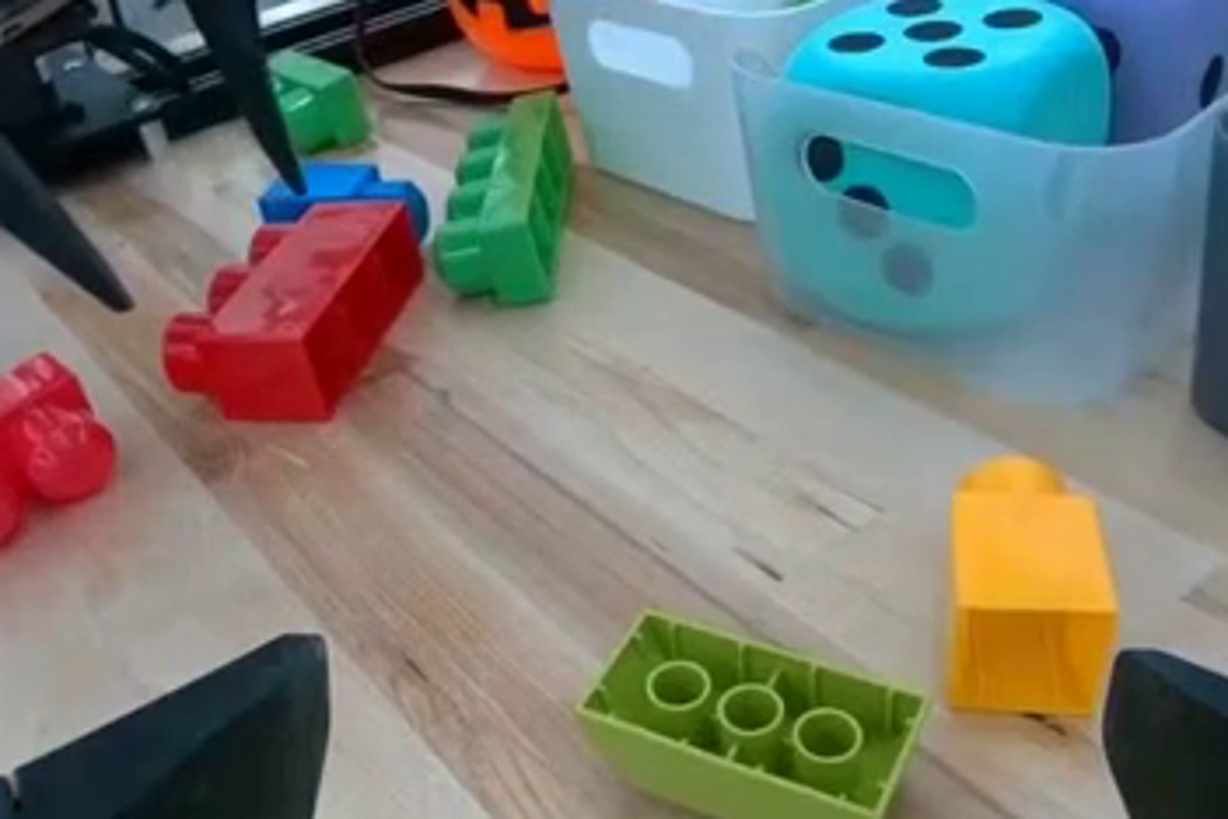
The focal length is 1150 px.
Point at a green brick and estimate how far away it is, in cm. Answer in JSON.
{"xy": [505, 201], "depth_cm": 40.9}
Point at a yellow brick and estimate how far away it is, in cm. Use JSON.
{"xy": [1030, 589], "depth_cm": 23.2}
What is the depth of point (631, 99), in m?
0.445
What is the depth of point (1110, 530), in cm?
28.8
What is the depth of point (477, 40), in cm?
59.4
